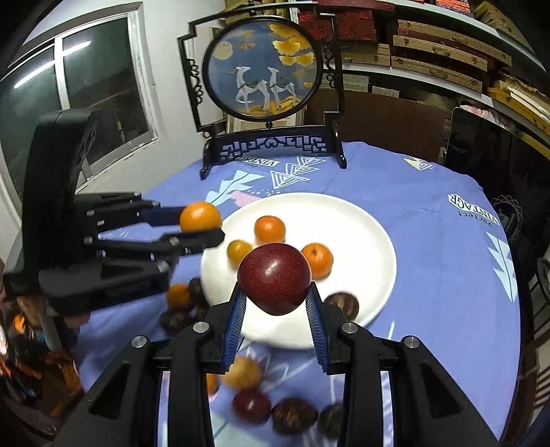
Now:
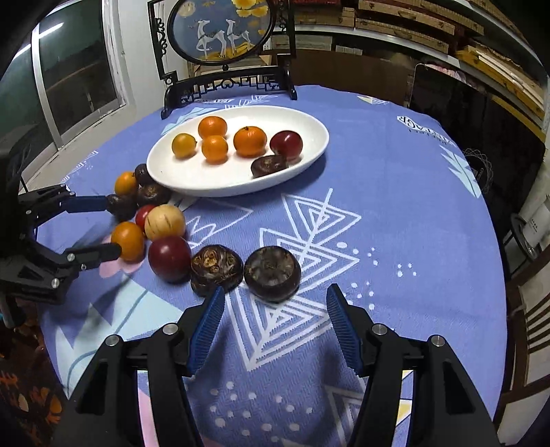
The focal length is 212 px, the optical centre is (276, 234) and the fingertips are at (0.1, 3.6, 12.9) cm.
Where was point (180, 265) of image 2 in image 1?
[262, 414]
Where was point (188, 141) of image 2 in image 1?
[245, 249]
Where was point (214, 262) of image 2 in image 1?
[297, 416]
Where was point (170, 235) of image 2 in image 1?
[249, 388]
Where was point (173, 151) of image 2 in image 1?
[228, 260]
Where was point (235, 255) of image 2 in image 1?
[313, 409]
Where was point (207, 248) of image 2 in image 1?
[288, 403]
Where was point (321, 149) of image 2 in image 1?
[390, 284]
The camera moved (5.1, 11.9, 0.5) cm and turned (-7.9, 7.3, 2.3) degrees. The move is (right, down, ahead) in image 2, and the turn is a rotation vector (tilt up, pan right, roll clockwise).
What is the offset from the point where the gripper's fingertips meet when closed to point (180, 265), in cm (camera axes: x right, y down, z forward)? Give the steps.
In image 1: (262, 414)
Lens distortion: too large to triangulate
Estimated depth: about 15.1 cm
Right of the camera: about -7.4 cm
Down from the camera: about 2.5 cm
Offset = (right, down, depth) - fingertips = (-7.4, 2.5, 15.1) - (0.1, 3.6, 12.9) = (-7.5, -1.1, 2.2) cm
Between the fingers? no
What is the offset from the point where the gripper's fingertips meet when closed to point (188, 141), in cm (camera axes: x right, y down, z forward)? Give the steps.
In image 1: (245, 249)
Lens distortion: too large to triangulate
Estimated depth: about 26.1 cm
Right of the camera: about -12.4 cm
Down from the camera: about -13.2 cm
Offset = (right, down, depth) - fingertips = (-12.4, -13.2, 26.1) - (0.1, 3.6, 12.9) = (-12.5, -16.8, 13.2) cm
Between the fingers? no
